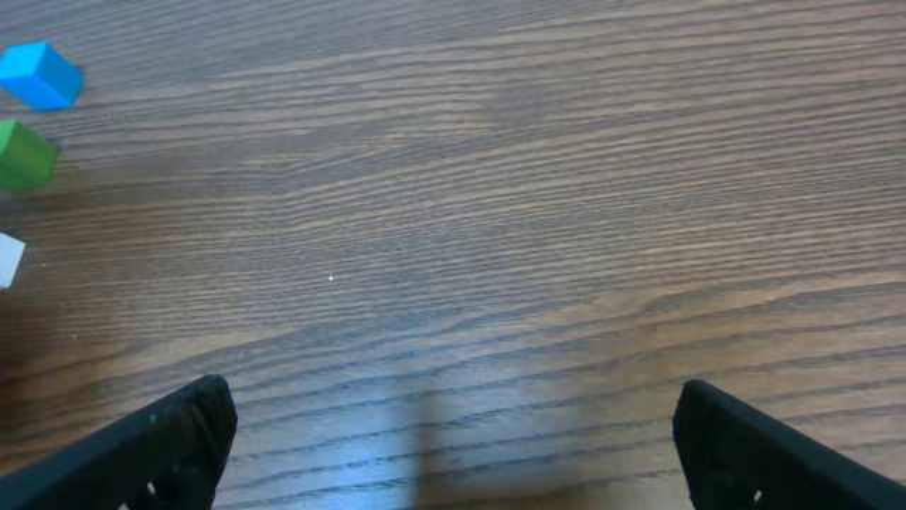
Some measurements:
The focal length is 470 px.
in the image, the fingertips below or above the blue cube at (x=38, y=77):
Below
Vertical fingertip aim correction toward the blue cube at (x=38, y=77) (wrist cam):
Up
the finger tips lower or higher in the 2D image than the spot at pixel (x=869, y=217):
Lower
